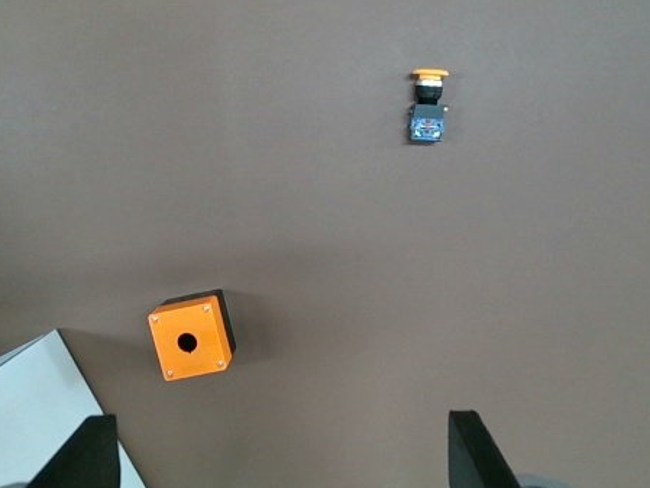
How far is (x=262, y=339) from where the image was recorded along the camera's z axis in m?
0.678

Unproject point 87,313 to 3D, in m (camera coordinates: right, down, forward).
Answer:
(-0.287, 0.084, 0.677)

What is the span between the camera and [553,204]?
638 mm

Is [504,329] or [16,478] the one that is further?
[504,329]

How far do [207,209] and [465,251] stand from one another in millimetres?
303

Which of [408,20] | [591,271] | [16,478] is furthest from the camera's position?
[591,271]

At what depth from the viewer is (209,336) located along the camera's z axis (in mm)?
616

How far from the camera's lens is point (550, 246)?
0.647m

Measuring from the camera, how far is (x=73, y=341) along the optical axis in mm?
684

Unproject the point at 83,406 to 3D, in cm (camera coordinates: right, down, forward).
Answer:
(-28.5, 19.1, 66.3)

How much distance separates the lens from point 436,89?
59.3 centimetres

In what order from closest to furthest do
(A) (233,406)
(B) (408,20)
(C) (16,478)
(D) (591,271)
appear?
1. (C) (16,478)
2. (B) (408,20)
3. (D) (591,271)
4. (A) (233,406)

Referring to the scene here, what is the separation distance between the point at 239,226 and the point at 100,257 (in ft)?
0.564

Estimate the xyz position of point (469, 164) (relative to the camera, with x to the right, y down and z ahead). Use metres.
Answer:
(0.164, -0.091, 0.632)

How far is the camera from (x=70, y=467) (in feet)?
0.406

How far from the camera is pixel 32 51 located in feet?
2.044

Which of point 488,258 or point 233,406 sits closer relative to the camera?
point 488,258

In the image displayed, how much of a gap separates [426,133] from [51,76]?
1.411 feet

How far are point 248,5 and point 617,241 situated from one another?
1.630 feet

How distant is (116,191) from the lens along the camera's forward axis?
650 mm

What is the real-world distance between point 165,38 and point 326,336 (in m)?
0.390

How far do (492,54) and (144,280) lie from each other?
0.477m

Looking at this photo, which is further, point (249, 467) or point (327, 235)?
point (249, 467)
